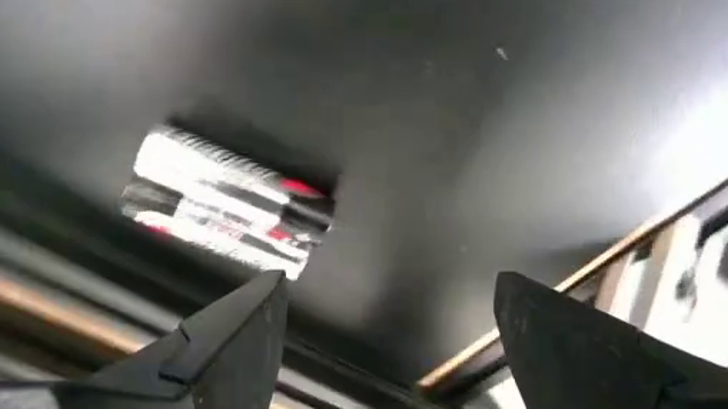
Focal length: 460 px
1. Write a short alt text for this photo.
A blurry view between two dark gripper fingers shows a white, black and red object on a dark, shiny surface.
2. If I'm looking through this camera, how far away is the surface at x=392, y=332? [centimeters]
Around 17.5 cm.
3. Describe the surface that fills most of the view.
It is a smooth, dark grey or black surface with soft, bright reflections.
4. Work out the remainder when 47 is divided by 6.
The remainder is 5.
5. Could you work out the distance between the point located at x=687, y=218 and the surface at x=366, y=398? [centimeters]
That's roughly 12.3 cm.
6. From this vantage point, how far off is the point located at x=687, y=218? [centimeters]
The depth is 14.0 cm.
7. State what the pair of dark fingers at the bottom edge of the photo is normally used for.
They are normally used for gripping and picking up objects.
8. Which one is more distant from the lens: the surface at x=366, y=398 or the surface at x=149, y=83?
The surface at x=366, y=398 is more distant.
